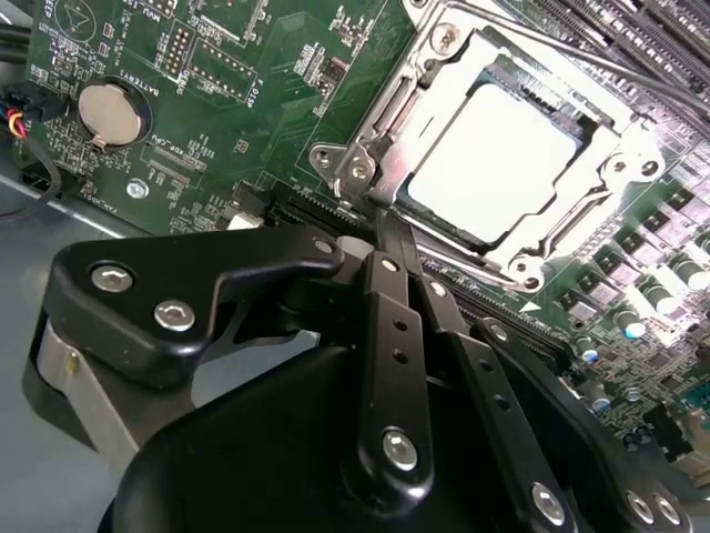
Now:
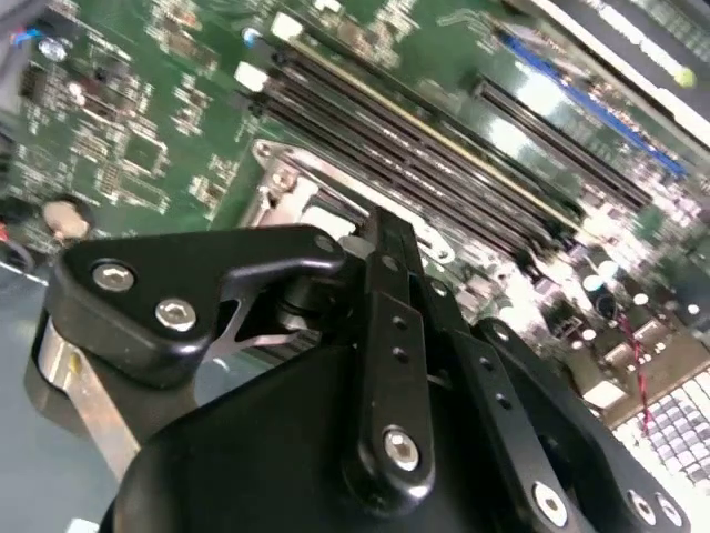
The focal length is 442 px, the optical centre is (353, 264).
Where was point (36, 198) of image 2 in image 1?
[66, 84]
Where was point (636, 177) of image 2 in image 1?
out of view
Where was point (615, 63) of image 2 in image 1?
out of view
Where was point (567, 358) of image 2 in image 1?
out of view
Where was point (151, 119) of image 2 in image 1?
out of view
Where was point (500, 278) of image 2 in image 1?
out of view
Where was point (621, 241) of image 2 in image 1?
out of view
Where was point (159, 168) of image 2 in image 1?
[253, 30]
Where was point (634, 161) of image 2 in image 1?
out of view
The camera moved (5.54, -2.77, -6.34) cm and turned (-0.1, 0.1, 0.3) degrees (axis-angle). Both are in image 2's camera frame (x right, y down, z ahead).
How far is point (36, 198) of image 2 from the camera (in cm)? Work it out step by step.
In image 1: (66, 84)
Lens distortion: small
With the camera's turn undone = (66, 84) rotated by (0.1, -0.1, -0.3) degrees = (64, 84)
Disparity in y = 84 - 198 = -114 px
Pixels from centre = 84 - 264 = -180 px
Depth = (focal length * move down - pixels from centre * move ahead) / disparity = (442 * (-2.77) - (-180) * (-6.34)) / (-114) = (-1224.34 - 1141.2) / (-114) = -2365.54 / (-114) = 20.8 cm
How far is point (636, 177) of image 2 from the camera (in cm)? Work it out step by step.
In image 1: out of view, so can't triangulate
Depth: about 18.4 cm
